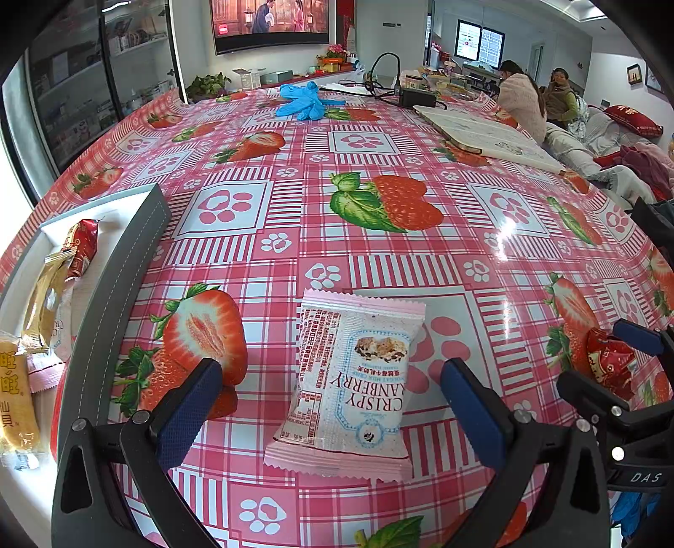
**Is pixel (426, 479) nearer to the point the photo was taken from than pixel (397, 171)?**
yes

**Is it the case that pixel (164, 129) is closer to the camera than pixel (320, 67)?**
yes

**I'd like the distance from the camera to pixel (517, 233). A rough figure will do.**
17 centimetres or so.

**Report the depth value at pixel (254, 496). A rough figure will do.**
It's 8 centimetres away.

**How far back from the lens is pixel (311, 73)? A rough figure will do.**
Pixel (311, 73) sits about 213 centimetres away.

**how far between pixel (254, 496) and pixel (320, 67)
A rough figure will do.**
Best guess: 350 centimetres.

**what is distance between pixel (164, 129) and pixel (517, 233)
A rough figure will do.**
About 59 centimetres apart.

